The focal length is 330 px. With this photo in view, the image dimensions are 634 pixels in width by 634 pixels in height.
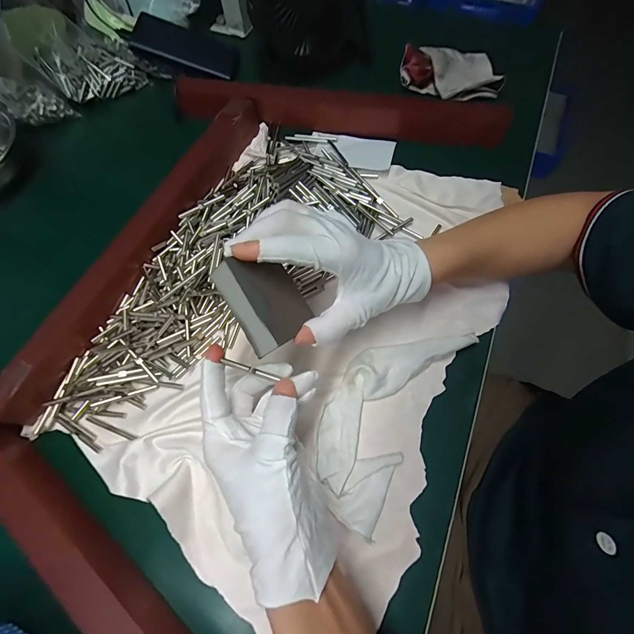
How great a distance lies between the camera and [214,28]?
501 millimetres

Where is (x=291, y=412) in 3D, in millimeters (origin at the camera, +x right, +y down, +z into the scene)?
(-16, 61, 211)

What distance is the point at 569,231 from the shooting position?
0.278 metres

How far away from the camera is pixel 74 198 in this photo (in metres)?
0.484

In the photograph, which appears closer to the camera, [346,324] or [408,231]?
[346,324]

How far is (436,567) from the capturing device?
0.242 metres

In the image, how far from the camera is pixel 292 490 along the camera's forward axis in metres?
0.192

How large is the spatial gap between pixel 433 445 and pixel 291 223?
210 mm

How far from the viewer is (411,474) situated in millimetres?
269

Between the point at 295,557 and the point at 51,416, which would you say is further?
the point at 51,416

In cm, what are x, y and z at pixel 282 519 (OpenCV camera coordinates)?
(-1.9, 11.4, 18.7)

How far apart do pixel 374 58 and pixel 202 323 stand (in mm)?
448

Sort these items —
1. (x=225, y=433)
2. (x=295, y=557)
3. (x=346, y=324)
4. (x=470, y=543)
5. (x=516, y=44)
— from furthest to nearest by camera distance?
(x=516, y=44), (x=470, y=543), (x=346, y=324), (x=225, y=433), (x=295, y=557)

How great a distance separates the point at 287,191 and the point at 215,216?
3.22 inches

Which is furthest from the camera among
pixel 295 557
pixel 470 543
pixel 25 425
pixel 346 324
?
pixel 470 543

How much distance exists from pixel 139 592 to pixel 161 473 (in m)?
0.078

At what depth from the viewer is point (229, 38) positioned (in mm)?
502

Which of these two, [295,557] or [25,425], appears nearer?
[295,557]

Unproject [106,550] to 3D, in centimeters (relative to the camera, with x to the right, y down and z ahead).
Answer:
(-15.9, 17.6, 25.1)

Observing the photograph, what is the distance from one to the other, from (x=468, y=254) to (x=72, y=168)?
53.4 centimetres

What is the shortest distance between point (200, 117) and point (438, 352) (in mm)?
413

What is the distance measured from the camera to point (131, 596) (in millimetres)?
228

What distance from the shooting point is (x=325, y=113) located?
1.336ft
